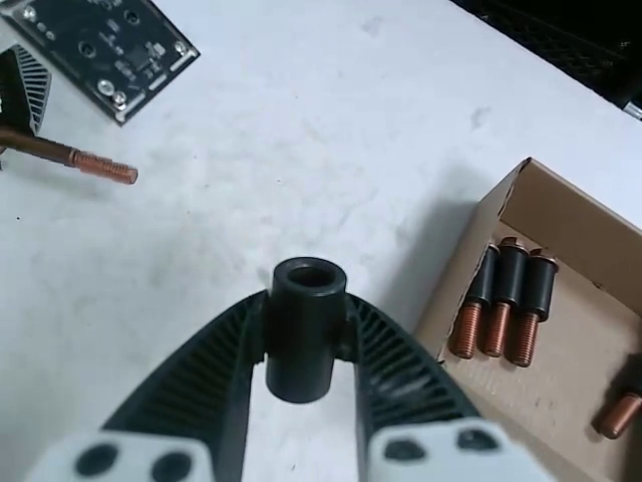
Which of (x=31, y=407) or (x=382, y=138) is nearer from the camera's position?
(x=31, y=407)

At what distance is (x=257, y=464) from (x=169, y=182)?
0.147m

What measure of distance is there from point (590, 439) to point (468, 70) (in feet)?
0.910

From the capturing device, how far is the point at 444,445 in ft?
0.250

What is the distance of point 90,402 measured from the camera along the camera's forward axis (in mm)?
184

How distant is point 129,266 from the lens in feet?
0.705

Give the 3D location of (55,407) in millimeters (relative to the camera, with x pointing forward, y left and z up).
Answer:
(179, 109, -65)

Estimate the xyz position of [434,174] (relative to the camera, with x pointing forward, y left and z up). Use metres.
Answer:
(0.302, -0.069, 0.045)

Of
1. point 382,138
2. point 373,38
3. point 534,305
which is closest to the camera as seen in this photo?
point 534,305

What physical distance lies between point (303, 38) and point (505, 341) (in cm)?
24.8

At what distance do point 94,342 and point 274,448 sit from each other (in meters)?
0.089

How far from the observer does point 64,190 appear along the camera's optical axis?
224 millimetres

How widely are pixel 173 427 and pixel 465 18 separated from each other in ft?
1.404

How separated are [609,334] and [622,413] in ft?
0.166

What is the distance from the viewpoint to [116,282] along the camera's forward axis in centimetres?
21.0

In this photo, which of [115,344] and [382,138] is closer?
[115,344]

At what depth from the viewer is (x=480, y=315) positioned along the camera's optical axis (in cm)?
24.7

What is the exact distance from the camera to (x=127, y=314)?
0.669ft

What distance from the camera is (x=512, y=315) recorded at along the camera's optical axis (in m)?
0.255

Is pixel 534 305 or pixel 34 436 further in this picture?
pixel 534 305

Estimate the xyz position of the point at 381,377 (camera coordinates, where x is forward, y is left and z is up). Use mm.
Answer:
(96, -11, -29)

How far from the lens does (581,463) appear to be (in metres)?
0.230

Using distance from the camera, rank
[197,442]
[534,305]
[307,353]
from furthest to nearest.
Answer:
1. [534,305]
2. [307,353]
3. [197,442]
